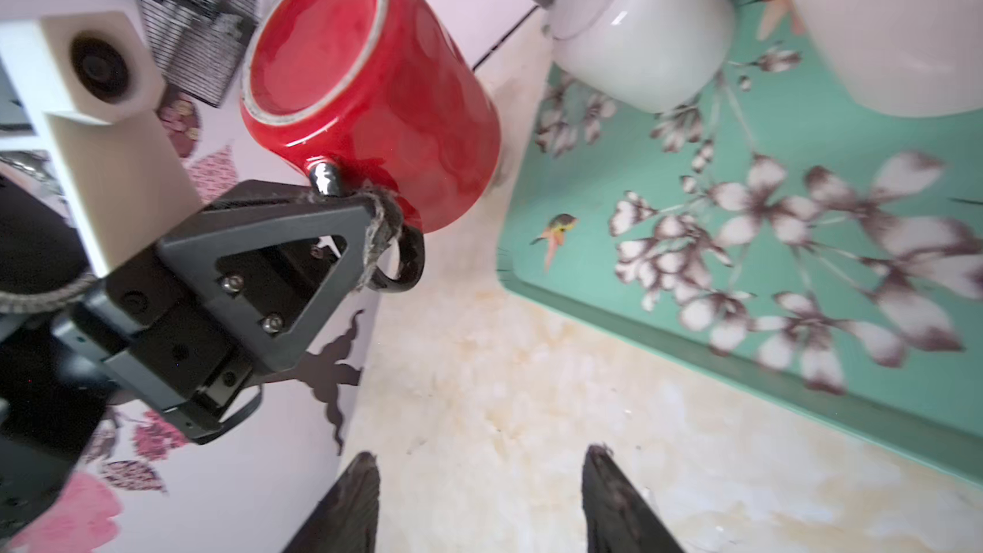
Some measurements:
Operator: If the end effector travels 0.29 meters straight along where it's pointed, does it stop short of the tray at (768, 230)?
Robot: No
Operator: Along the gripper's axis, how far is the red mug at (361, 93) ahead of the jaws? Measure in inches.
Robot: 3.4 inches in the pointing direction.
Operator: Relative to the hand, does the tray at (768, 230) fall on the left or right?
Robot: Easy: right.
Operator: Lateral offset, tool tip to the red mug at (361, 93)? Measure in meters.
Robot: 0.044 meters left, roughly.
